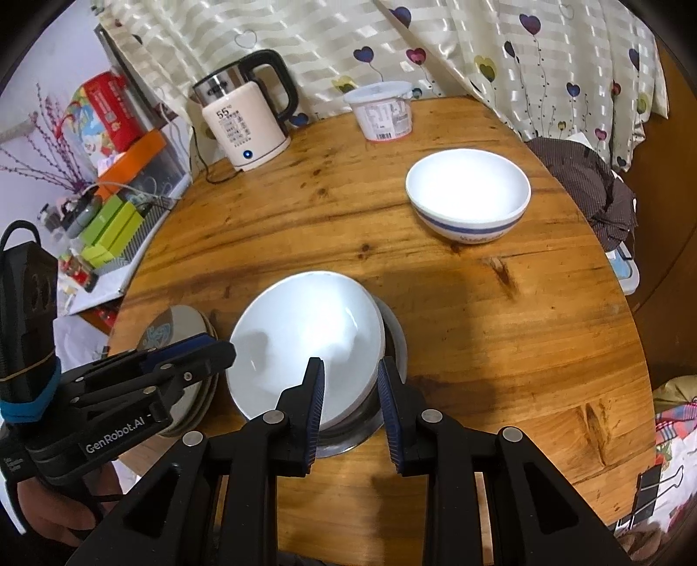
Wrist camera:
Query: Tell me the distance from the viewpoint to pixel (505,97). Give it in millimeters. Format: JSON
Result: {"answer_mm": 442}
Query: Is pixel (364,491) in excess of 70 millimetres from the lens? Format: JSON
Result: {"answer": true}
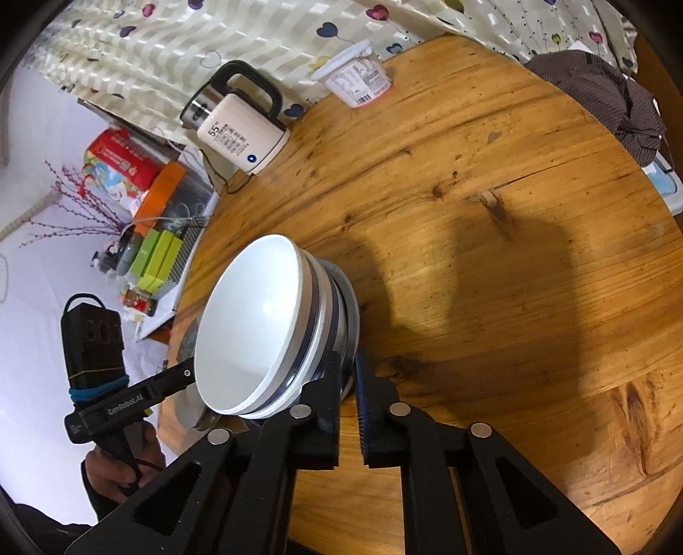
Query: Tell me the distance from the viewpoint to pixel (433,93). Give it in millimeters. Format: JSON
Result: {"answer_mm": 244}
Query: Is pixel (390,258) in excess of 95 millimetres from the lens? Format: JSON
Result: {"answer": true}
